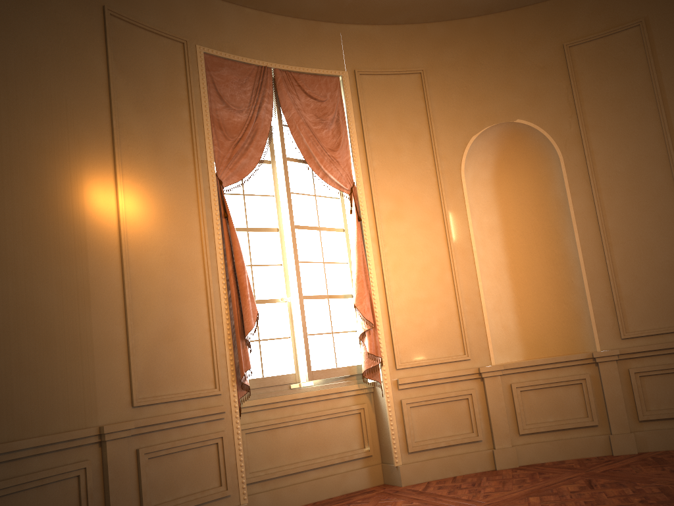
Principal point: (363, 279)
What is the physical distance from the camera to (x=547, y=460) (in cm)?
509

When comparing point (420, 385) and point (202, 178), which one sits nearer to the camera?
point (202, 178)

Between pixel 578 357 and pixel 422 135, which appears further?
pixel 422 135

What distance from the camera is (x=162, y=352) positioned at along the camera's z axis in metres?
3.99

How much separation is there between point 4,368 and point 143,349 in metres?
0.93

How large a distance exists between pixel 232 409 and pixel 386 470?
1560 mm

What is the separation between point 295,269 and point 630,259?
295 centimetres

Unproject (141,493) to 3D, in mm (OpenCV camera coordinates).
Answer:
(-1389, 1336, 3651)

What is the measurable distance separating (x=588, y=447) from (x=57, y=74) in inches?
195

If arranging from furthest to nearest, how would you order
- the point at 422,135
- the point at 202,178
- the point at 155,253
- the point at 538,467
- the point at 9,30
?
the point at 422,135
the point at 538,467
the point at 202,178
the point at 155,253
the point at 9,30

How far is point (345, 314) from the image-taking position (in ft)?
17.2

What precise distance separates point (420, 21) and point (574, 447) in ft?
13.9

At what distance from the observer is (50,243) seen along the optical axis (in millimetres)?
3453

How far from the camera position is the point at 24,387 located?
10.3ft

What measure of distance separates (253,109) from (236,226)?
1003mm

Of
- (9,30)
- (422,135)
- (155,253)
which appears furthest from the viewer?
(422,135)

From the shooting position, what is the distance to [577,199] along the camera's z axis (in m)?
5.37

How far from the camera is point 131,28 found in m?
4.32

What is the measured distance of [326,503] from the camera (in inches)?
184

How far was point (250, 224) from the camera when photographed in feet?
16.3

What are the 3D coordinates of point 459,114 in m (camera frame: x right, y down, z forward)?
(0.91, -1.59, 5.61)

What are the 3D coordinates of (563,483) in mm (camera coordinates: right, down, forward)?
(1462, 1486, 4272)

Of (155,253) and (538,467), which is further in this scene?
(538,467)
